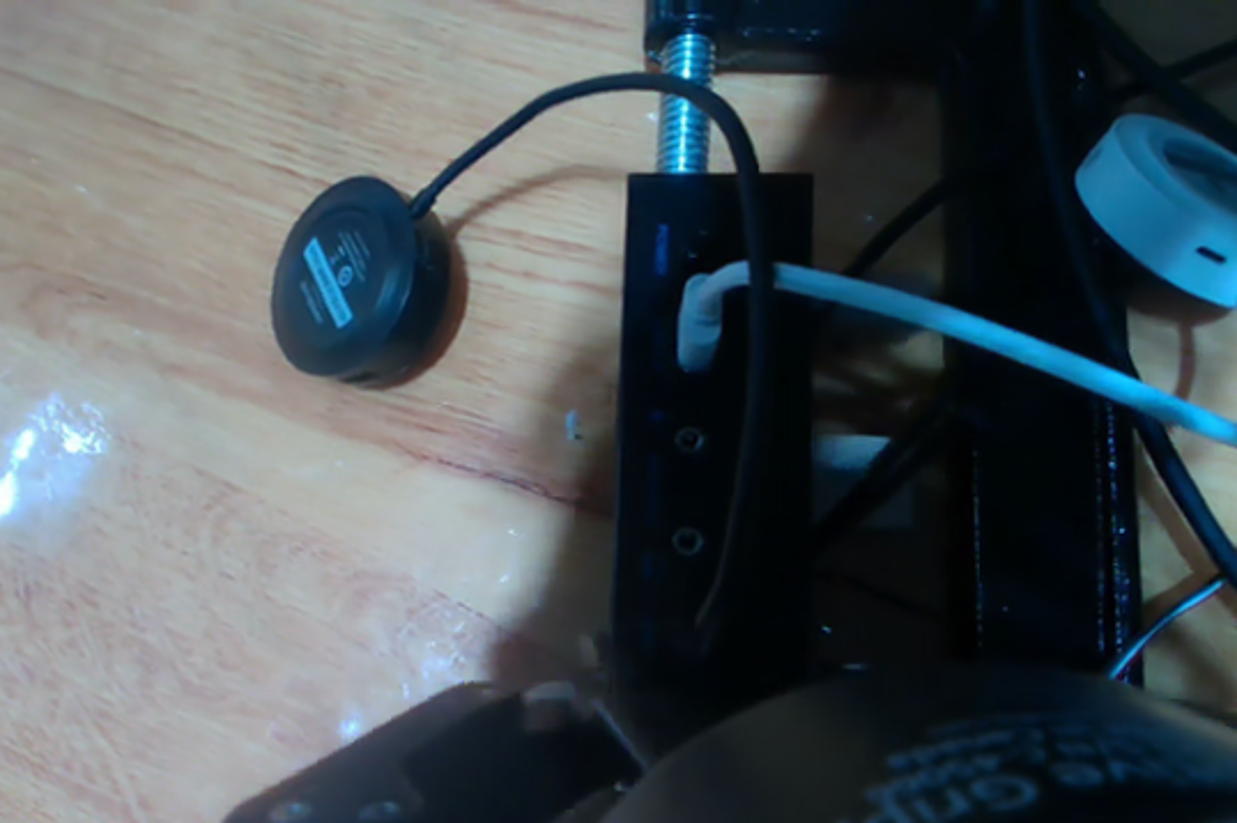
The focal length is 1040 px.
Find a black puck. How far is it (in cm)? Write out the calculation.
Position in the image: (359, 288)
Opposite edges: (341, 380), (385, 183)
Size in pixels = sqrt((385 - 341)^2 + (380 - 183)^2) = 202 px
Real size ≈ 5.8 cm
Depth = focal length * real size / size in pixels = 1040 * 5.8 / 202 = 29.9 cm
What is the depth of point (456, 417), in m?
0.319
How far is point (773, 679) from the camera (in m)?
0.212
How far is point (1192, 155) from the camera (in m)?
0.277
